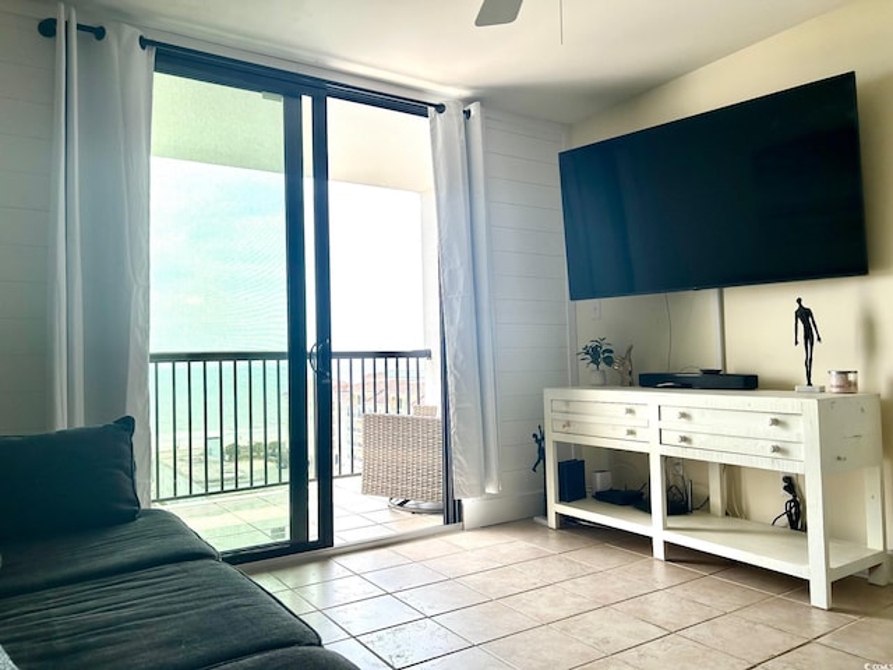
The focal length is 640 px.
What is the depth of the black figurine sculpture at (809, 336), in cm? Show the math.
Edge pixels: (807, 306), (807, 387)
True size ≈ 34.9 cm
Size in pixels = 387 - 306 = 81 px
Distance from the camera = focal length * true size / size in pixels = 640 * 34.9 / 81 = 275.8 cm
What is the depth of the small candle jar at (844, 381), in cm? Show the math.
Edge pixels: (828, 382), (857, 382)
True size ≈ 12.1 cm
Size in pixels = 857 - 828 = 29 px
Distance from the camera = focal length * true size / size in pixels = 640 * 12.1 / 29 = 267.0 cm
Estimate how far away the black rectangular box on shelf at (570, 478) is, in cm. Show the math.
Edge pixels: (570, 459), (573, 501)
True size ≈ 24.3 cm
Size in pixels = sqrt((573 - 570)^2 + (501 - 459)^2) = 42 px
Distance from the camera = focal length * true size / size in pixels = 640 * 24.3 / 42 = 370.3 cm
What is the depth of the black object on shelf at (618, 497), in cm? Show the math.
Edge pixels: (592, 496), (644, 498)
True size ≈ 28.5 cm
Size in pixels = sqrt((644 - 592)^2 + (498 - 496)^2) = 52 px
Distance from the camera = focal length * true size / size in pixels = 640 * 28.5 / 52 = 350.8 cm
